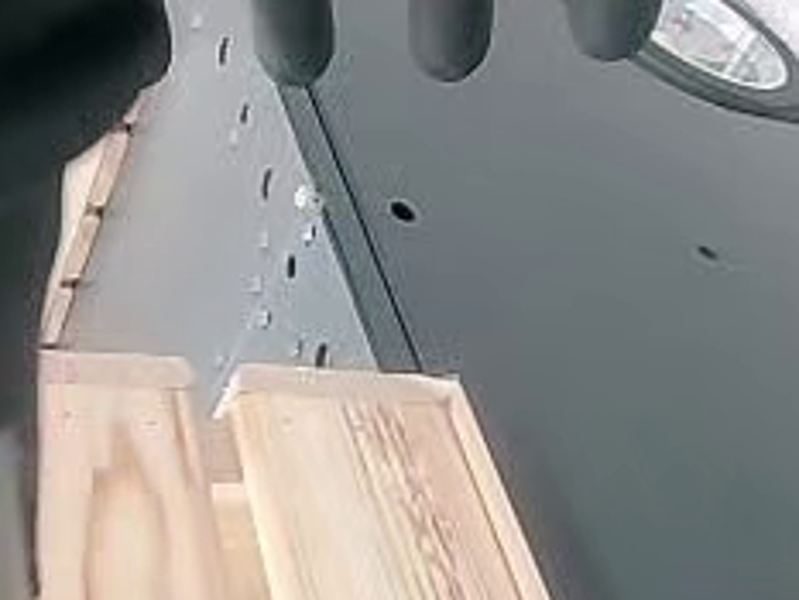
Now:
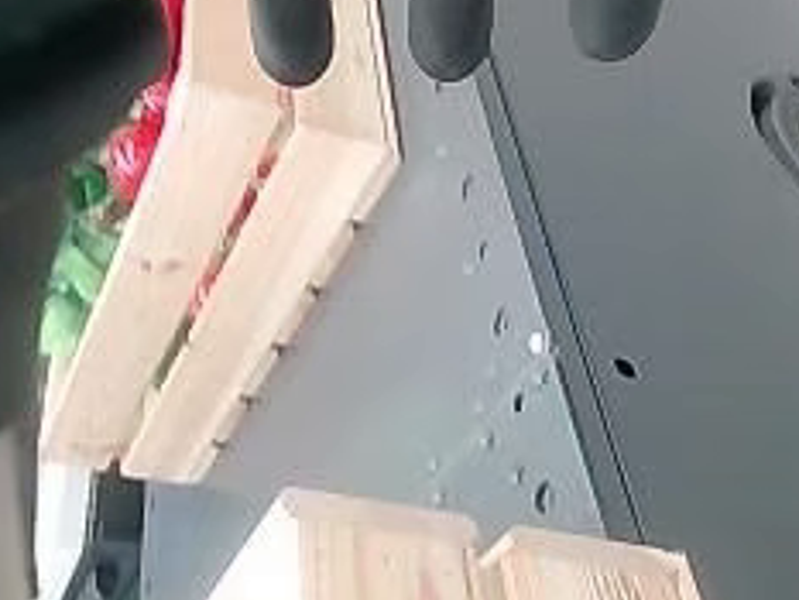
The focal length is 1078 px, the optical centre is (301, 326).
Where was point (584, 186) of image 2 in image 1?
[352, 38]
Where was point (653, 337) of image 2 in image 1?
[434, 182]
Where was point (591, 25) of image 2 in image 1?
on the gripper
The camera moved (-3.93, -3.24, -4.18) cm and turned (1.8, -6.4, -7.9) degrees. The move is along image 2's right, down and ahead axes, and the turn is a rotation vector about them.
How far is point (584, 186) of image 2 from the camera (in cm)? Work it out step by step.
Same point in image 1: (352, 38)
Lens distortion: small
With the camera's turn undone = (352, 38) rotated by (-1.8, 6.4, 7.9) degrees = (510, 88)
Disparity in y = 88 - 186 = -98 px
Pixels from centre = 88 - 326 = -238 px
Depth = (focal length * move down - pixels from centre * move ahead) / disparity = (1078 * (-3.24) - (-238) * (-4.18)) / (-98) = (-3492.72 - 994.84) / (-98) = -4487.56 / (-98) = 45.8 cm
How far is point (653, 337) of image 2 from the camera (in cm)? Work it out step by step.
Same point in image 1: (434, 182)
Lens distortion: small
With the camera's turn undone = (434, 182) rotated by (-1.8, 6.4, 7.9) degrees = (574, 242)
Disparity in y = 242 - 337 = -95 px
Pixels from centre = 242 - 326 = -84 px
Depth = (focal length * move down - pixels from centre * move ahead) / disparity = (1078 * (-3.24) - (-84) * (-4.18)) / (-95) = (-3492.72 - 351.12) / (-95) = -3843.84 / (-95) = 40.5 cm
